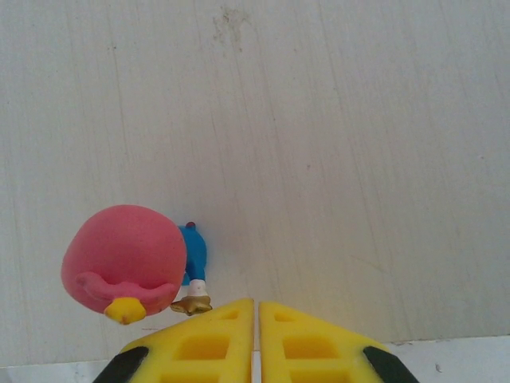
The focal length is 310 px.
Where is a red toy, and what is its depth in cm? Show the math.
Pixel: (126, 259)
Edge pixels: (63, 257), (185, 261)
Apparent size = sqrt((185 - 63)^2 + (261 - 257)^2) = 122 px
Actual size: about 2.8 cm
Distance from the camera = focal length * actual size / apparent size = 310 * 2.8 / 122 = 7.1 cm
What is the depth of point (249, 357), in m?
0.064
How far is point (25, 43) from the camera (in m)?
0.139
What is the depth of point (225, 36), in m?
0.108
